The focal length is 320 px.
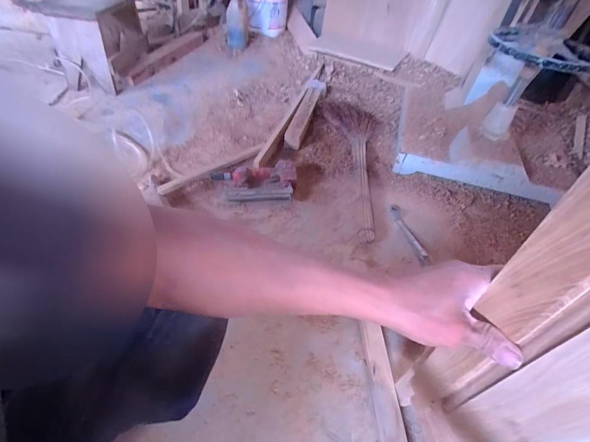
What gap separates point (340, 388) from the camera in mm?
645

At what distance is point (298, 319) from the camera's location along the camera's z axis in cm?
73.4

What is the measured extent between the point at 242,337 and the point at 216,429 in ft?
0.56

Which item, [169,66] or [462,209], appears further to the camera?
[169,66]

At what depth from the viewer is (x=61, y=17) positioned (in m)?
1.18

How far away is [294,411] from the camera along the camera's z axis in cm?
60.5

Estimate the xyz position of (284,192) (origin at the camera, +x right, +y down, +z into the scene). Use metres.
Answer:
(-0.035, -0.091, 1.028)

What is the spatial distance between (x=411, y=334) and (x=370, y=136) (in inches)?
43.78

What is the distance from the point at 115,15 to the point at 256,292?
1.58 meters

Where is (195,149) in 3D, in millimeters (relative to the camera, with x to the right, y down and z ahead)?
(-382, -274, 1224)

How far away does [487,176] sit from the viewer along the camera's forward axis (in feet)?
3.55

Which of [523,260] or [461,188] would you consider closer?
[523,260]

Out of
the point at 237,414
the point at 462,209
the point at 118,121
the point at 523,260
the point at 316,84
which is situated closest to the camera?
the point at 523,260

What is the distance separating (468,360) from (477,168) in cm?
89.8

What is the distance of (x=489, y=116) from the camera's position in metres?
1.10

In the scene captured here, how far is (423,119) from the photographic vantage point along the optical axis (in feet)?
4.19

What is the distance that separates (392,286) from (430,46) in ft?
5.89

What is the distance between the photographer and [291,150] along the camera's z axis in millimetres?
1229

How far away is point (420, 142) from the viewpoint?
3.781 feet

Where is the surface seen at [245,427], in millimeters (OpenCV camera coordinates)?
(-89, 374, 578)

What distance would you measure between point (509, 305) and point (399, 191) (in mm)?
884

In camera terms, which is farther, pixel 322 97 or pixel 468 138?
pixel 322 97

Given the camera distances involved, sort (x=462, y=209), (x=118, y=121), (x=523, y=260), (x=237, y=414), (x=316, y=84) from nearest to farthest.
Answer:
(x=523, y=260), (x=237, y=414), (x=462, y=209), (x=118, y=121), (x=316, y=84)
